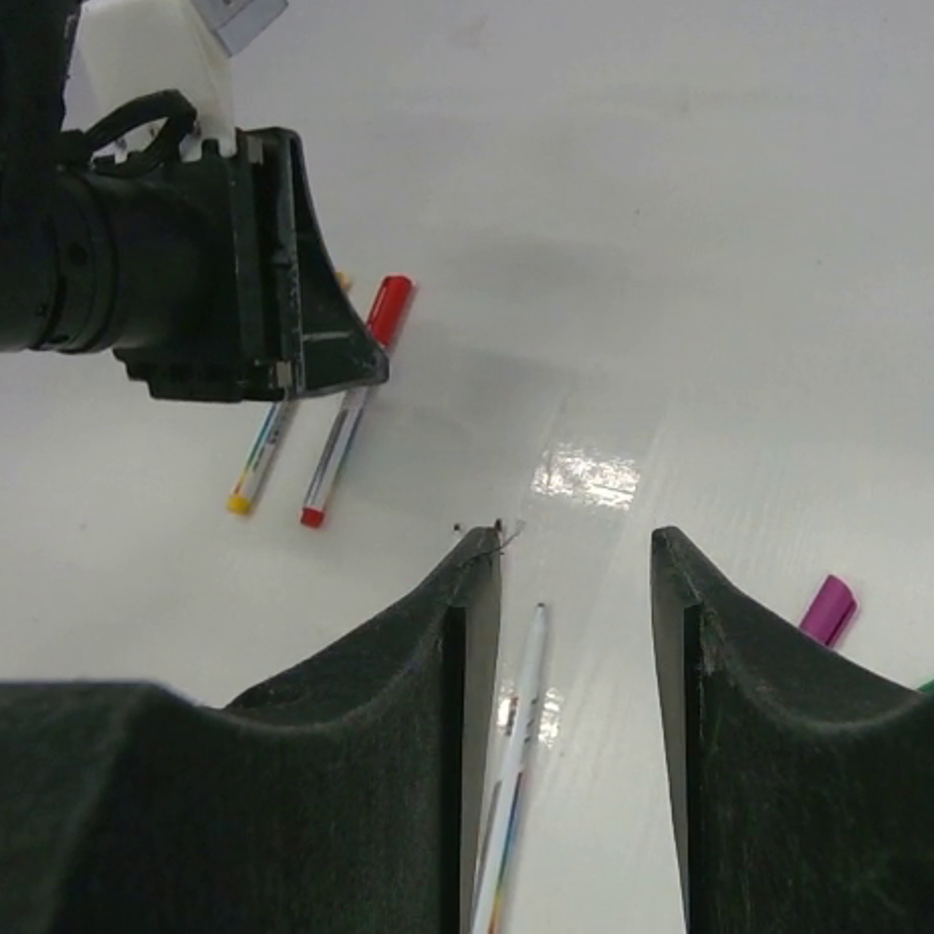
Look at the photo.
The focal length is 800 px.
Prompt: A crop window is centered on the purple cap at <834, 606>. To re-center it on the red cap at <394, 293>, which way should it slide, left or right?
Response: Left.

Prompt: If a tape measure were stretched from the purple cap at <834, 606> to the red cap at <394, 293>, which way would it unroll in the image, right or left?
Response: Left.

